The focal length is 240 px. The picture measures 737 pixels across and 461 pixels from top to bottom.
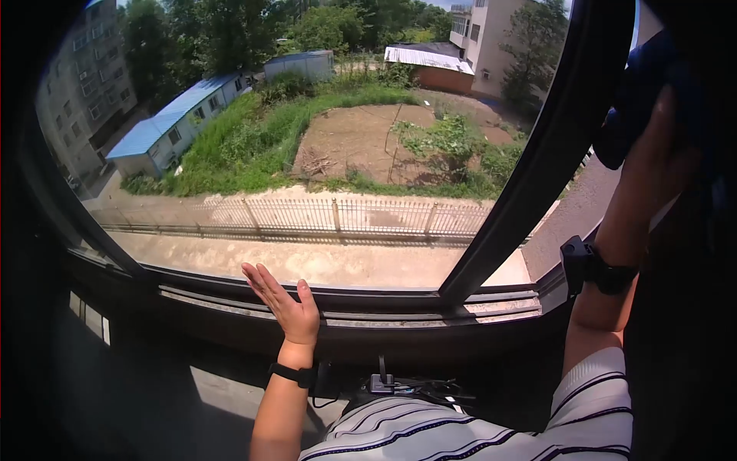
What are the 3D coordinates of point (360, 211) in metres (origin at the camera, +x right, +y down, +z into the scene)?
(-0.178, -0.636, 6.316)

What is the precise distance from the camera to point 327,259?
1.732 feet

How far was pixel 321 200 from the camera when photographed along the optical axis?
5.828 m

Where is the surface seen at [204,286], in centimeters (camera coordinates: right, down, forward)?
(-36.3, 11.5, 43.0)

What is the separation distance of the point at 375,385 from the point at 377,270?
0.258 m

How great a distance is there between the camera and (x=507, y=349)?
1260mm

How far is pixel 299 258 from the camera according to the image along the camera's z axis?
52.8 cm

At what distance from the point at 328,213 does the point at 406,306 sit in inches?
235.33

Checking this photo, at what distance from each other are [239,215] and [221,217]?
0.685 meters

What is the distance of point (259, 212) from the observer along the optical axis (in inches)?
235.76

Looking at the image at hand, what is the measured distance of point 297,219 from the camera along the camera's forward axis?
6.201m

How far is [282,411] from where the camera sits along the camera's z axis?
291 mm

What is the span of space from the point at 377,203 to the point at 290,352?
6.097 metres

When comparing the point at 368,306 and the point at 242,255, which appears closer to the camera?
the point at 368,306

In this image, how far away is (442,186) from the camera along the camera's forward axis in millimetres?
8695

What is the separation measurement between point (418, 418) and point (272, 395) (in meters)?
0.234

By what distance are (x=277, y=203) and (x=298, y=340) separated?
6238mm

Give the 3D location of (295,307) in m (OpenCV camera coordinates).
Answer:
(-0.112, 0.112, 0.344)

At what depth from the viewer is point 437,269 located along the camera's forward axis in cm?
51.7
